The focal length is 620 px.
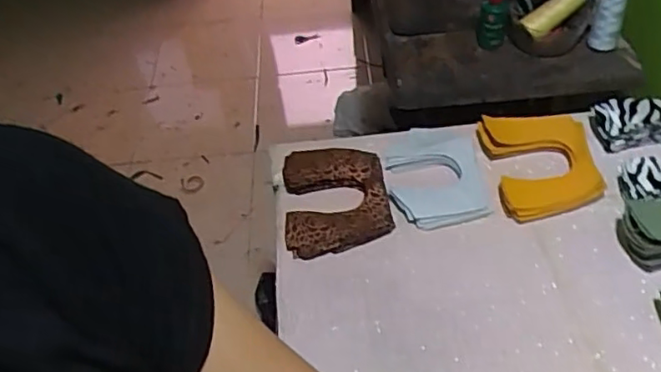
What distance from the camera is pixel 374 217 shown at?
0.769m

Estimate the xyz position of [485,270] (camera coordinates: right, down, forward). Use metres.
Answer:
(0.182, 0.099, 0.723)

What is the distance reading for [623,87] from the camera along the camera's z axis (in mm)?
960

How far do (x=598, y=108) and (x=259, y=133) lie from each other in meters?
1.458

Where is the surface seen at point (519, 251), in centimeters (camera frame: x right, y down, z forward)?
(22.7, 7.9, 73.9)

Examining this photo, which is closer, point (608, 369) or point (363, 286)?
point (608, 369)

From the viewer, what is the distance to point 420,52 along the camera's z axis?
1048 mm

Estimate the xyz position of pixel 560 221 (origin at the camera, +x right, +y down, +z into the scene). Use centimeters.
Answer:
(28.5, 4.4, 76.4)

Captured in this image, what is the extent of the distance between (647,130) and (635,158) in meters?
0.061

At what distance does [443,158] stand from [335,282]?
23.0cm

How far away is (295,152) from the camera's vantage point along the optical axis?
85.9 centimetres

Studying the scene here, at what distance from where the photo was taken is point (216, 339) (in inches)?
10.88

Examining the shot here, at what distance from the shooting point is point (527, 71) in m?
0.991

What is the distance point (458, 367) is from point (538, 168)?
0.306 meters

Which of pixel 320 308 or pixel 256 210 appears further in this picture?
pixel 256 210

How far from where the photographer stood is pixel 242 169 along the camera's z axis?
6.814 ft

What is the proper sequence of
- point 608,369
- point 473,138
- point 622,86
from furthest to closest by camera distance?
point 622,86 > point 473,138 > point 608,369

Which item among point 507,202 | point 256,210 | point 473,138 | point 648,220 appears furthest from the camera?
point 256,210

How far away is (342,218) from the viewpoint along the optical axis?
2.534ft

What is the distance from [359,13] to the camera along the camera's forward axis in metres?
2.627

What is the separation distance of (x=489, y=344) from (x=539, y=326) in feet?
0.201

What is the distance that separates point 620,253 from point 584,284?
65 millimetres
